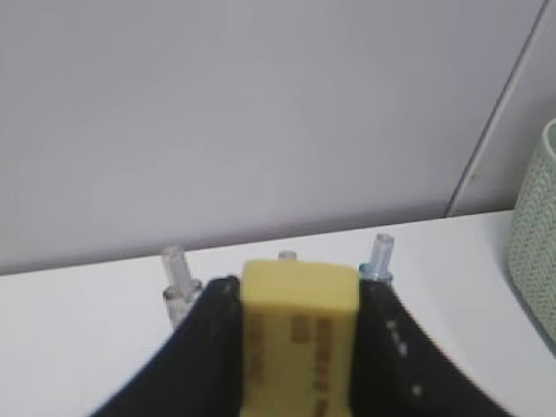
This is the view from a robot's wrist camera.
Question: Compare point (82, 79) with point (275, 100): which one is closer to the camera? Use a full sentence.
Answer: In the comparison between point (82, 79) and point (275, 100), the closer to the camera is point (82, 79).

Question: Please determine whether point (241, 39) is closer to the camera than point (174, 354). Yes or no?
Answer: no

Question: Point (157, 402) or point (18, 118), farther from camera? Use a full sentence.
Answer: Looking at point (157, 402) and point (18, 118), the one further back is point (18, 118).

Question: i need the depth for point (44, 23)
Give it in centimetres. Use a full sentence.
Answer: The estimated depth of point (44, 23) from the camera is 24 cm.

